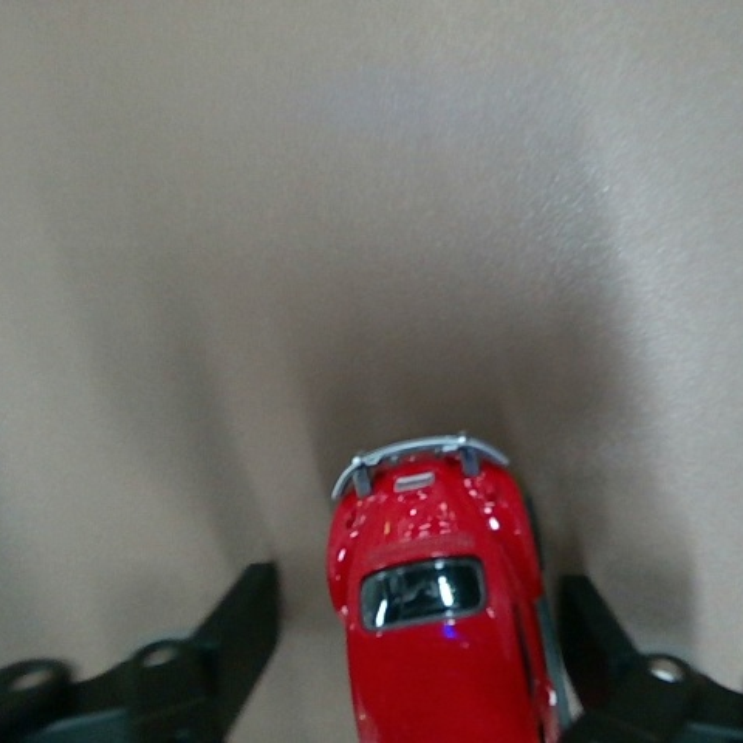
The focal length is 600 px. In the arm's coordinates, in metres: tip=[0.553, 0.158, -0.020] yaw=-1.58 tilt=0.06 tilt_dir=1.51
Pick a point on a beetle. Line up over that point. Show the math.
Beetle: pixel (437, 619)
Spot straight below the gripper: (424, 591)
Offset right in the picture ≈ 0.009 m
Offset up in the picture ≈ 0.023 m (as if seen from straight overhead; perspective puts the point's pixel below the landing spot)
Picture right, in the arm's axes = (cos(yaw), sin(yaw)) = (cos(-1.58), sin(-1.58)) = (-0.009, -1.000)
Picture up, in the arm's axes = (-sin(yaw), cos(yaw)) = (1.000, -0.009)
Move = offset right × picture right + offset up × picture up = 0.009 × (-0.009, -1.000) + 0.023 × (1.000, -0.009) = (0.023, -0.009) m
Goal = tip + move = (0.553, 0.158) + (0.023, -0.009) = (0.576, 0.149) m
Length of the move = √(0.023² + (-0.009)²) = 0.025 m
Lined up before the move (within 0.02 m)? 0.025 ≥ 0.02, so no
